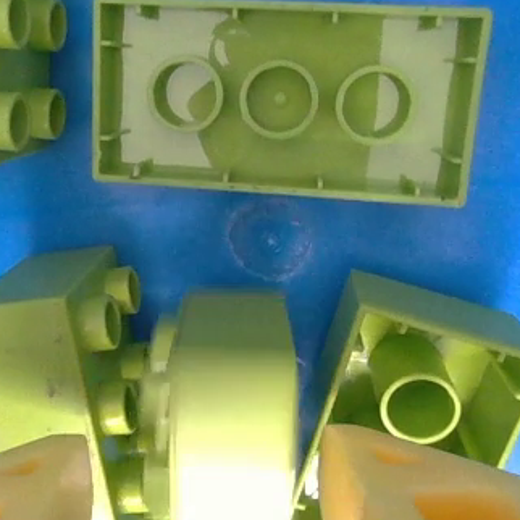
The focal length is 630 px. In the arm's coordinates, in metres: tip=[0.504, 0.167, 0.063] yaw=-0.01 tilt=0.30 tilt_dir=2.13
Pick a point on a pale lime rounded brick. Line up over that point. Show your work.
Pale lime rounded brick: pixel (228, 433)
Spot straight below the gripper: (206, 453)
Offset right in the picture ≈ 0.003 m
Offset up in the picture ≈ 0.003 m
Picture right, in the arm's axes = (cos(yaw), sin(yaw)) = (cos(-0.01), sin(-0.01)) = (1.000, -0.010)
Picture up, in the arm's axes = (-sin(yaw), cos(yaw)) = (0.010, 1.000)
Move = offset right · picture right + offset up · picture up = 0.003 · (1.000, -0.010) + 0.003 · (0.010, 1.000) = (0.003, 0.003) m
Goal = tip + move = (0.504, 0.167) + (0.003, 0.003) = (0.507, 0.170) m
Length of the move = √(0.003² + 0.003²) = 0.004 m
Lined up already (within 0.02 m)? 0.004 < 0.02, so yes
